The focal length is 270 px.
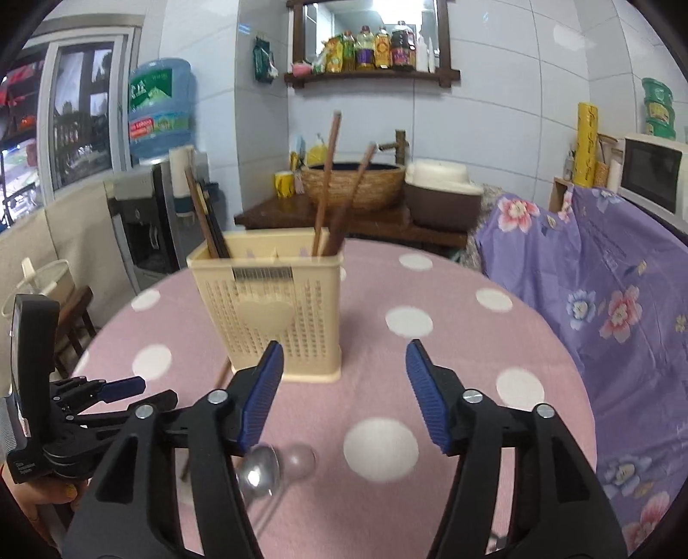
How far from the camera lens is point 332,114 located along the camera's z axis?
1.037 meters

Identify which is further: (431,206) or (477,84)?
(477,84)

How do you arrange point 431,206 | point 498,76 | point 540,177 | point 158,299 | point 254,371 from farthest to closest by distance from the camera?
point 540,177 > point 498,76 > point 431,206 > point 158,299 > point 254,371

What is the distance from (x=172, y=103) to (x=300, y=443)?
3.411 feet

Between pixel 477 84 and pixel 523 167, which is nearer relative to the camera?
pixel 477 84

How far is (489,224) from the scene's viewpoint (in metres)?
0.680

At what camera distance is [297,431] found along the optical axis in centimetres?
22.9

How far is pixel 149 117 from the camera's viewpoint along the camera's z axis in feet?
1.951

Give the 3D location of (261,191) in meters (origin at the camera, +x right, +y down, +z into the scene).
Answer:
(-0.350, -0.361, 1.028)

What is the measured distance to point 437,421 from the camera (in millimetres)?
74

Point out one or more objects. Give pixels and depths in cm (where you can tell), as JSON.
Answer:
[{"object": "shiny metal spoon", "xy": [258, 471], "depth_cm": 17.0}, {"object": "clear plastic spoon", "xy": [301, 460]}]

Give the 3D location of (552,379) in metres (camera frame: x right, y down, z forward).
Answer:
(0.277, 0.135, 0.252)

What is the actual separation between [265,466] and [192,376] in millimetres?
165

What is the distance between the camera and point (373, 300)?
0.426 metres

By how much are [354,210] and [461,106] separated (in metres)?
0.688

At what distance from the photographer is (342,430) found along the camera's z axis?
231 millimetres

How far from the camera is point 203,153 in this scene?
0.846 metres

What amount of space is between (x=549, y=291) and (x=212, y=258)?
77.9 centimetres
